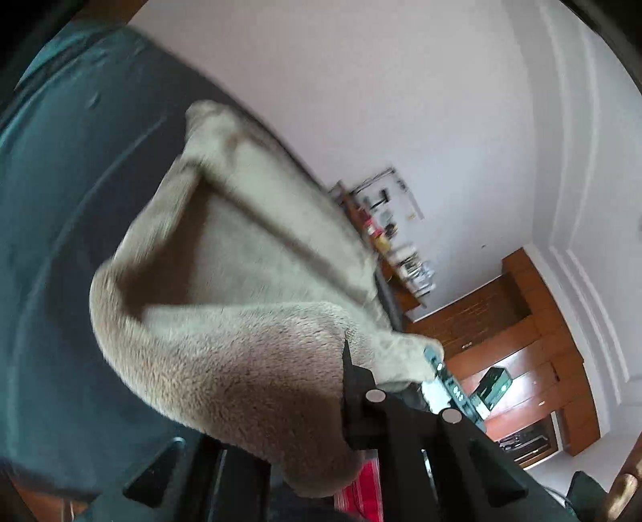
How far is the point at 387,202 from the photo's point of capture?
2044 millimetres

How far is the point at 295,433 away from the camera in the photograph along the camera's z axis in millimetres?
71

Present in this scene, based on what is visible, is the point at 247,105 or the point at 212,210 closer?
the point at 212,210

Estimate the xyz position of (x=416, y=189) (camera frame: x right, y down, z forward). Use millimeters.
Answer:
(803, -824, 1970)

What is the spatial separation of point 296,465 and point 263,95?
1.700 meters

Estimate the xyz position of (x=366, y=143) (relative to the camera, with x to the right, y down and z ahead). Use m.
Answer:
(0.303, -1.011, 1.579)

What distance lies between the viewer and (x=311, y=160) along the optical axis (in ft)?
5.384

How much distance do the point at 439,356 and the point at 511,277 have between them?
3.825 meters

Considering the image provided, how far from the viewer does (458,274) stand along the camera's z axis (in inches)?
127.20

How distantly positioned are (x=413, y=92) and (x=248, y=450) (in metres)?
1.923

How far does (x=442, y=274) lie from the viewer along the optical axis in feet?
10.391

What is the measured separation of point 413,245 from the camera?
255.8cm

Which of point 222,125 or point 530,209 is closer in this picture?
point 222,125

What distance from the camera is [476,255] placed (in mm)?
2938

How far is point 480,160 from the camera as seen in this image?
174.8 cm

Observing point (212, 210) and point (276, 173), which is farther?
point (276, 173)

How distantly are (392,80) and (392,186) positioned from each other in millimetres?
916
